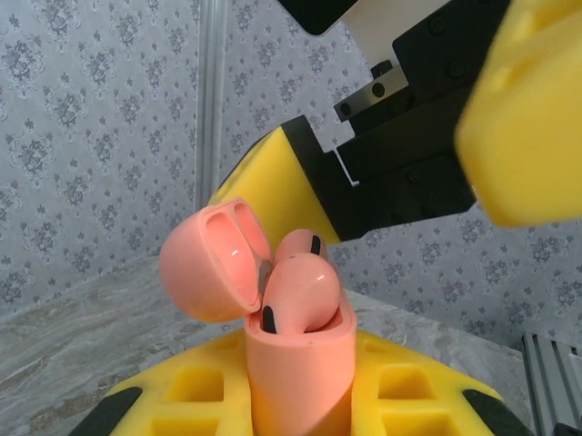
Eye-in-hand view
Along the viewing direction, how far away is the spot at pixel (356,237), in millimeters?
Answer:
168 mm
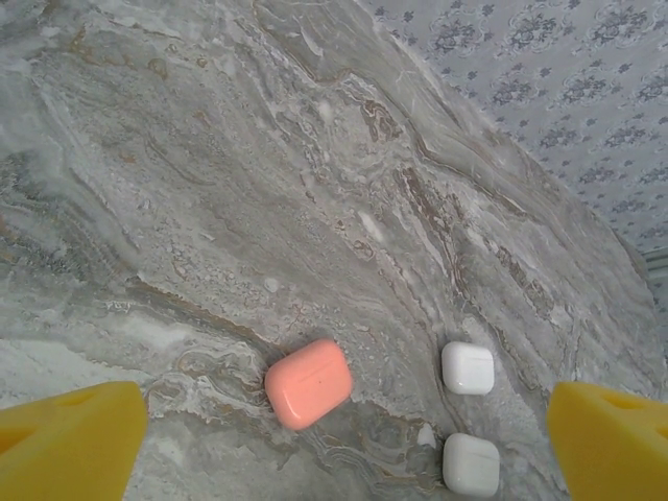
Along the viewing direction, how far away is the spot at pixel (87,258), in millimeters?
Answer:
222 mm
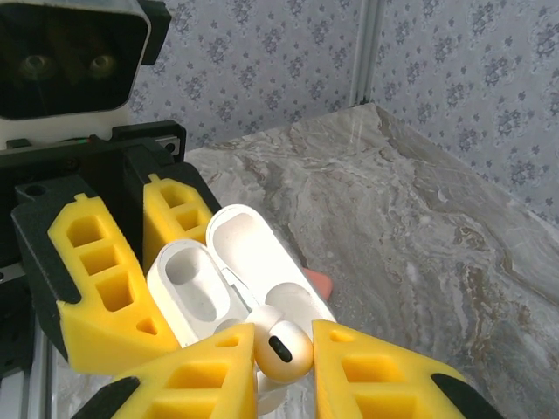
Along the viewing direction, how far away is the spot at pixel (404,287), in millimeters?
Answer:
451 mm
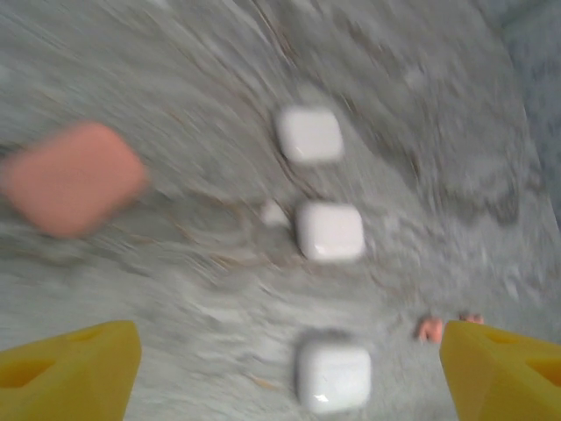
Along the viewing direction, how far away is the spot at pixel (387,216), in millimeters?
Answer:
327 mm
